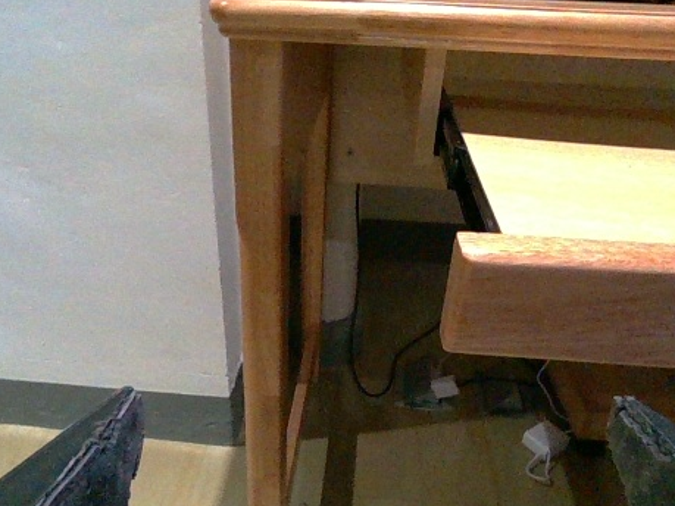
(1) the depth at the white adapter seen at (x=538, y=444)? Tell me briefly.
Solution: Depth: 93.9 cm.
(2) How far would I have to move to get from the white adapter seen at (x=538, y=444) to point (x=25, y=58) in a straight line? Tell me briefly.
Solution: Around 91.1 cm, point to point.
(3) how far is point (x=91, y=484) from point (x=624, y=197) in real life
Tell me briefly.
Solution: It's about 31.3 cm.
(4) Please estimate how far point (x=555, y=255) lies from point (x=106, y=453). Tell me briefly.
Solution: My estimate is 18.0 cm.
